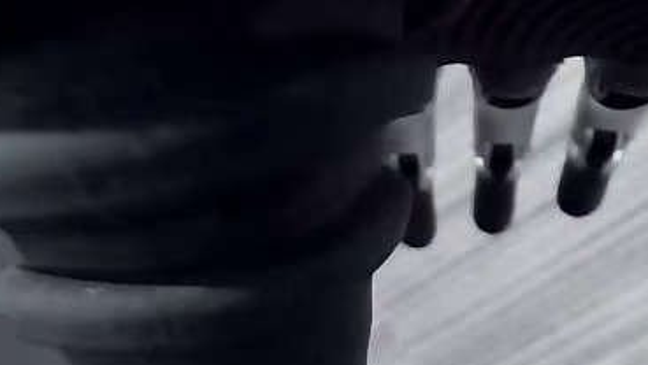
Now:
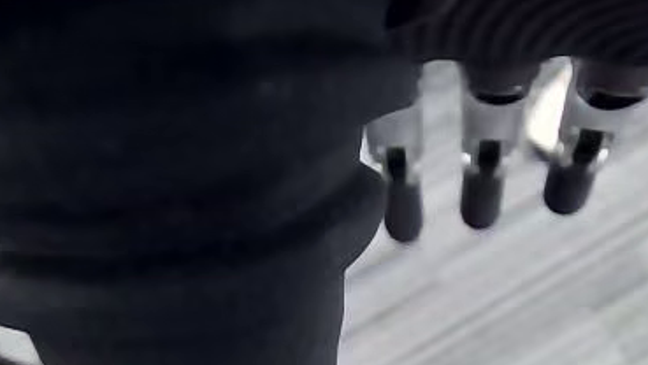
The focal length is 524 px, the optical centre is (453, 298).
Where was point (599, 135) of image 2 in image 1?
on the gripper
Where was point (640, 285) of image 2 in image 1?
out of view
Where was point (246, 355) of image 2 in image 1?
on the gripper
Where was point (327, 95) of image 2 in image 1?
on the gripper
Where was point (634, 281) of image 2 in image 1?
out of view
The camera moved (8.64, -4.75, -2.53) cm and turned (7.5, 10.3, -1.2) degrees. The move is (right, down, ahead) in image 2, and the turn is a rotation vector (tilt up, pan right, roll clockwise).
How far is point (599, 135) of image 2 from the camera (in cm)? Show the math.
Same point in image 1: it moves with the camera, so can't triangulate
Estimated depth ≈ 13.3 cm
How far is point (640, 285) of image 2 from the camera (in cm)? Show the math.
Same point in image 1: out of view, so can't triangulate
Estimated depth ≈ 57.9 cm
